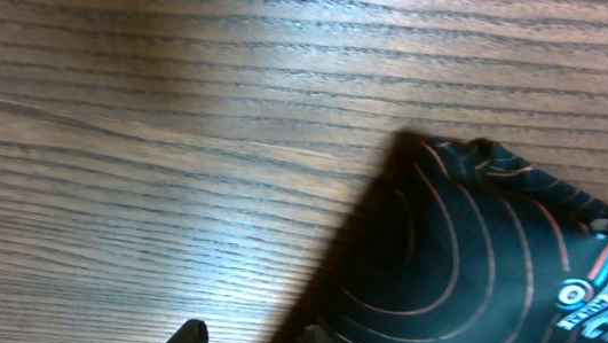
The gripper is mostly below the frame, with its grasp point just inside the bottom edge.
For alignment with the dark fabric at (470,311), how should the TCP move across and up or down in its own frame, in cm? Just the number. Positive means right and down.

[8.6, 3.0]

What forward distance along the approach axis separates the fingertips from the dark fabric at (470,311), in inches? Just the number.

1.7

